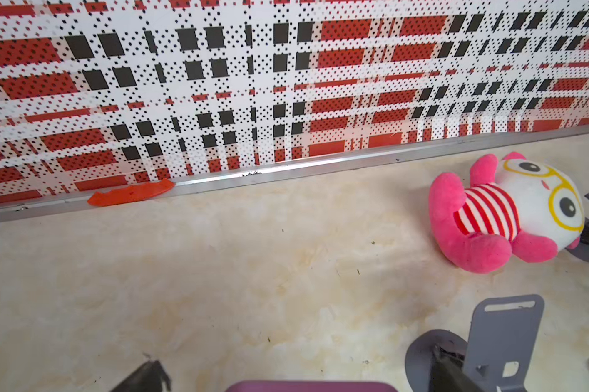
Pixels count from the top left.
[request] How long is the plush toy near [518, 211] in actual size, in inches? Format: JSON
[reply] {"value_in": 6.7}
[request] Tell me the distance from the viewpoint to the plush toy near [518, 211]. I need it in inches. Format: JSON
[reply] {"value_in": 12.8}
